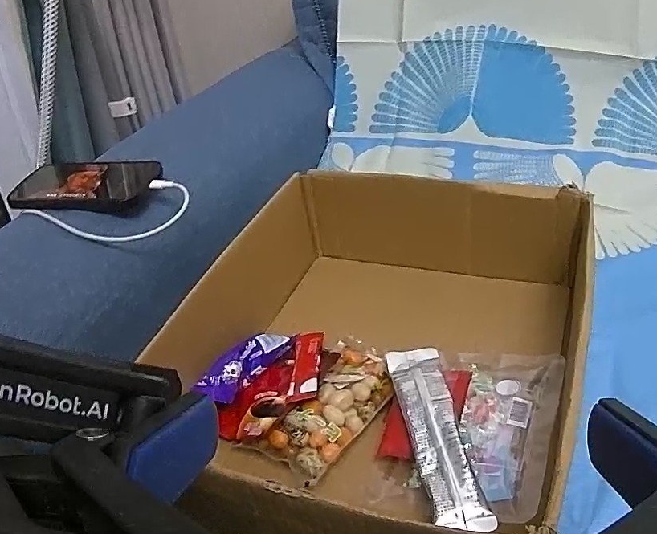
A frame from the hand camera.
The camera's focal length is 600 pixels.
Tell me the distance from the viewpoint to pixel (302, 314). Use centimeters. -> Somewhere near 55.1 centimeters.
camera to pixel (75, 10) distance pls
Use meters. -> About 0.856 meters.
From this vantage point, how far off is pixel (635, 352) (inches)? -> Around 18.6 inches.
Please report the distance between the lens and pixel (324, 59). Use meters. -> Depth: 0.803 meters.
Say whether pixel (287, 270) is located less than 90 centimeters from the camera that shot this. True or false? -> True
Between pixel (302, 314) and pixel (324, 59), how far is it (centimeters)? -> I'd say 41.5 centimeters.
